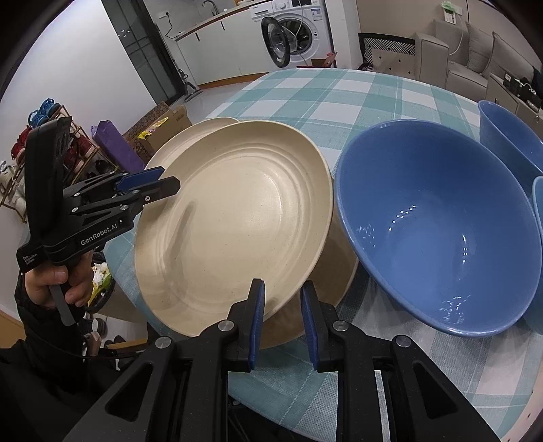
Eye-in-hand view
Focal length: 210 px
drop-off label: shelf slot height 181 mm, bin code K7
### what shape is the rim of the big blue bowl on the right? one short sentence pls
The rim of the big blue bowl is round.

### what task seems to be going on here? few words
handling dishes on a table

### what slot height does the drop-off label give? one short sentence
The label gives a slot height of 181 mm.

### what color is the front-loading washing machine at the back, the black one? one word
White

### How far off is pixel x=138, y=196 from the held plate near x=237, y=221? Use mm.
93 mm

